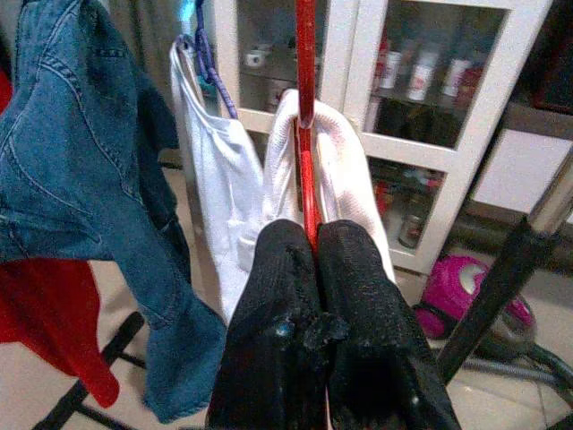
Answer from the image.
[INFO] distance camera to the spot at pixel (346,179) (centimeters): 11.9
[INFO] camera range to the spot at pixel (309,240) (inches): 4.0
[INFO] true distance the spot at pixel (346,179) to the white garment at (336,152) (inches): 0.4
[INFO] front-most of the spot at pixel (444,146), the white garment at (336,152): white garment at (336,152)
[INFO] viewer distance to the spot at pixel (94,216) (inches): 11.1
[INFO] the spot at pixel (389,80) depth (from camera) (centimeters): 89.6
